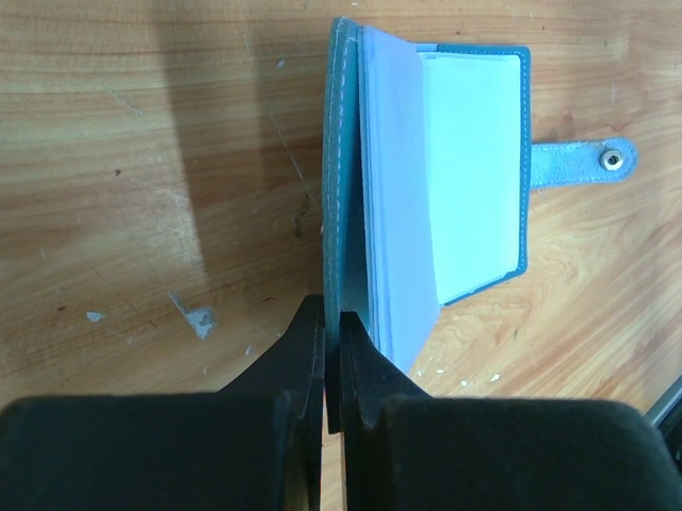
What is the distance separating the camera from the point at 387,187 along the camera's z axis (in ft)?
0.38

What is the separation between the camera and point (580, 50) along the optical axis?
0.780 feet

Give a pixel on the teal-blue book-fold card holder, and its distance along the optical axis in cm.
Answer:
(442,180), 17.8 cm

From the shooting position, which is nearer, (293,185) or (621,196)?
(293,185)

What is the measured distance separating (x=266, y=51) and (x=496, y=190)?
115 mm

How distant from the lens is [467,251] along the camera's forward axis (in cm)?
19.6

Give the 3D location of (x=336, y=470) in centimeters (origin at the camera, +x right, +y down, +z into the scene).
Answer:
(-0.2, 8.5, 18.1)

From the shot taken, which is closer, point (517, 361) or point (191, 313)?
point (191, 313)

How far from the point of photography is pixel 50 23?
0.10 metres

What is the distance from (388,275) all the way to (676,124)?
325 millimetres

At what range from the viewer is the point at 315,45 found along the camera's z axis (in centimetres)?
14.5

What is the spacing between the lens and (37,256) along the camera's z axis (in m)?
0.11

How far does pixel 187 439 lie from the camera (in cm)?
3.3

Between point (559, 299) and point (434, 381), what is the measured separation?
10.9cm

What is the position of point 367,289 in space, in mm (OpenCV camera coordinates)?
(7, 9, 120)

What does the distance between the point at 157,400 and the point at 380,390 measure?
54mm

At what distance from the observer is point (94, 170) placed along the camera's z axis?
113 millimetres

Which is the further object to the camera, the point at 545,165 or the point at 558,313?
the point at 558,313

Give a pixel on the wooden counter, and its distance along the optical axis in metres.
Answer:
(38, 160), 0.106 metres
